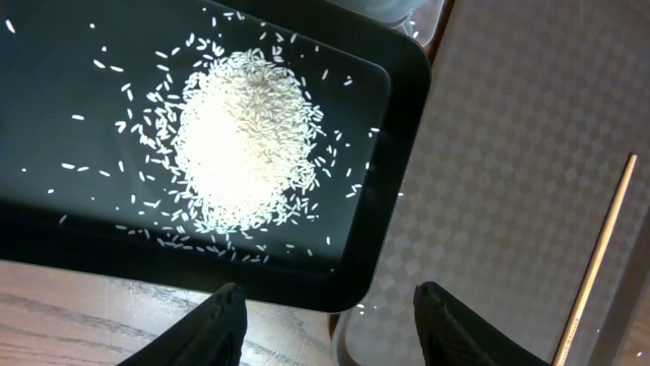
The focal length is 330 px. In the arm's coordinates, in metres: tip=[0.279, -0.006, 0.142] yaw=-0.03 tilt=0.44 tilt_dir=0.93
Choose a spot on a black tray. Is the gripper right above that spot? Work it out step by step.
Black tray: at (55, 87)
Where the gripper would land: (271, 210)
Error right in the picture ≈ -0.130 m
Error up in the picture ≈ 0.080 m
Picture right, in the arm's axes = (cos(yaw), sin(yaw)) = (cos(-0.03), sin(-0.03)) = (1.000, -0.030)
Picture up, in the arm's axes = (-sin(yaw), cos(yaw)) = (0.030, 1.000)
Move = error right × picture right + error up × picture up = -0.130 × (1.000, -0.030) + 0.080 × (0.030, 1.000) = (-0.128, 0.084) m
Goal = tip + move = (0.279, -0.006) + (-0.128, 0.084) = (0.151, 0.078) m
Distance to move = √((-0.128)² + 0.084²) = 0.153 m
Lined up (within 0.02 m)? 0.153 ≥ 0.02, so no
